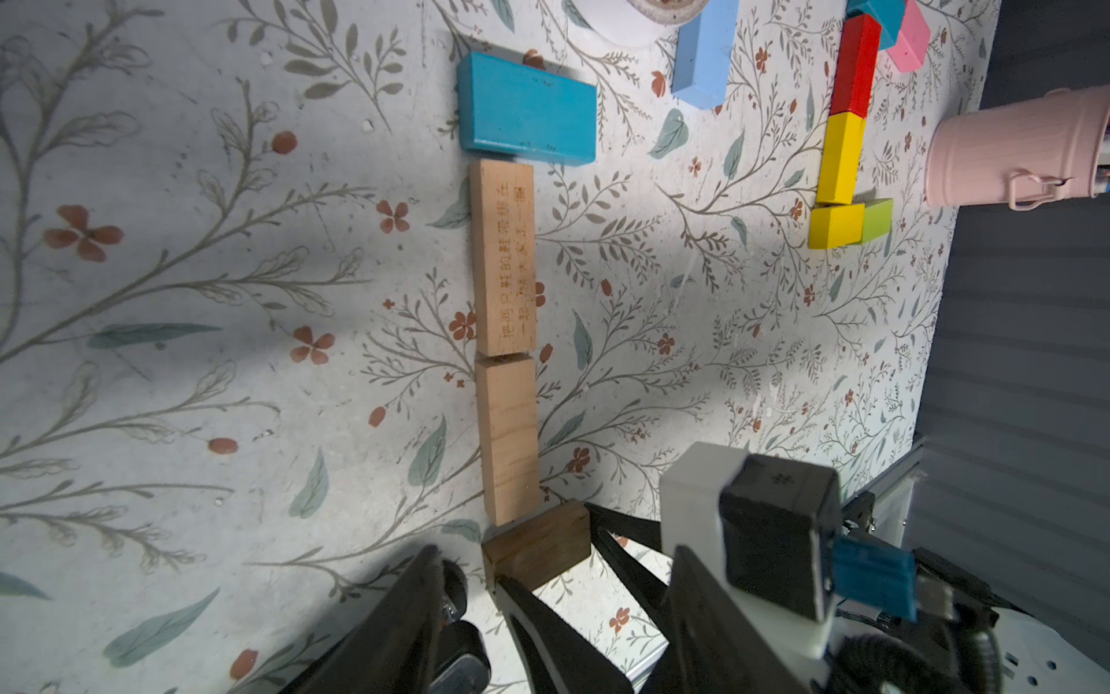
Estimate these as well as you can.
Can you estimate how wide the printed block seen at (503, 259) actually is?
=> 2.7 cm
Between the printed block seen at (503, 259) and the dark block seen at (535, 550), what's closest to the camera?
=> the printed block
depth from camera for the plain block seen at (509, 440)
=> 18.0 cm
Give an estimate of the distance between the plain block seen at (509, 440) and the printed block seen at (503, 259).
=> 7.7 cm
